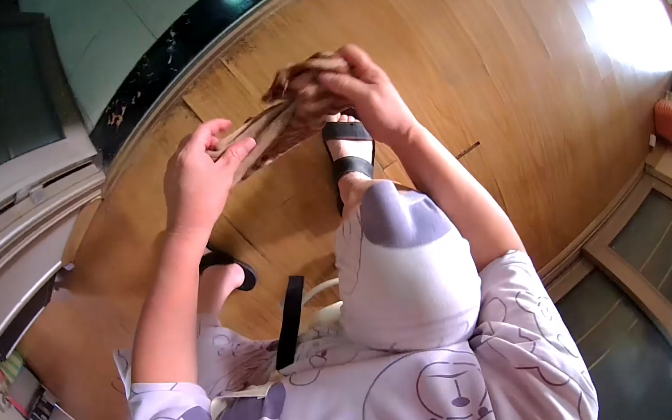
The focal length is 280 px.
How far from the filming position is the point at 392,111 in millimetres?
266

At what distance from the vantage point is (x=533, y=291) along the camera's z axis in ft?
0.730

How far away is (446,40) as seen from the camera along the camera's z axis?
549 millimetres

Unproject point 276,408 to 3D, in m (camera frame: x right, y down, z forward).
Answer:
(-0.061, 0.198, 0.220)

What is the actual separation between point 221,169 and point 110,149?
607 mm

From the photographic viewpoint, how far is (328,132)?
1.898ft

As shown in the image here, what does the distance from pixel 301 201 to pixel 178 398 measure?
1.712 feet

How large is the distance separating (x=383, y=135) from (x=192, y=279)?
251 millimetres

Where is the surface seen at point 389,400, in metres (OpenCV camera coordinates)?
(0.047, 0.164, 0.194)

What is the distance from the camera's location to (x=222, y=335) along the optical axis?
466 mm

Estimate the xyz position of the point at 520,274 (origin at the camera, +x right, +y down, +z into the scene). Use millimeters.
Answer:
(201, 65, 244)

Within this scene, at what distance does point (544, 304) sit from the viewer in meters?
0.206

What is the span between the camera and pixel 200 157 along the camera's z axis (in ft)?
0.792

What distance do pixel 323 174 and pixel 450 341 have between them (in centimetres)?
51.5

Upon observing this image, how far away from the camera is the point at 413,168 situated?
302 millimetres

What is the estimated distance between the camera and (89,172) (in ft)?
1.831

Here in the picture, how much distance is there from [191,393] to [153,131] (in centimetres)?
61.8

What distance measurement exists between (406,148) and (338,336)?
10.77 inches
